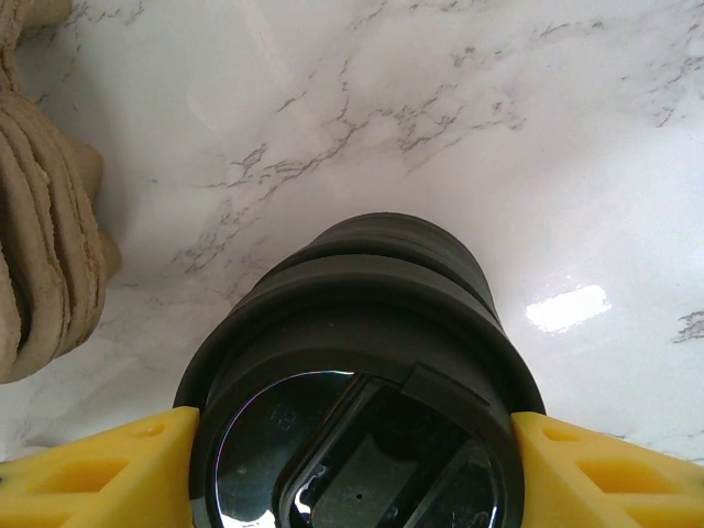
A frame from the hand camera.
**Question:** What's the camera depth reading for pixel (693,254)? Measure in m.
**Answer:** ~0.160 m.

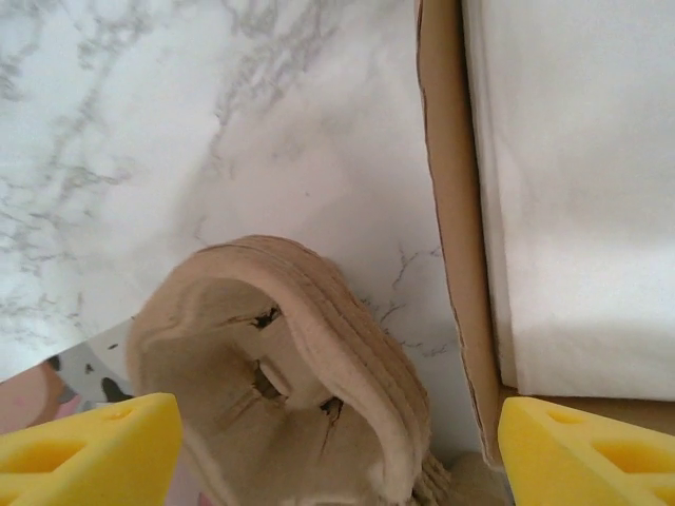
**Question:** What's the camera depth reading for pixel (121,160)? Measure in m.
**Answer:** ~0.219 m.

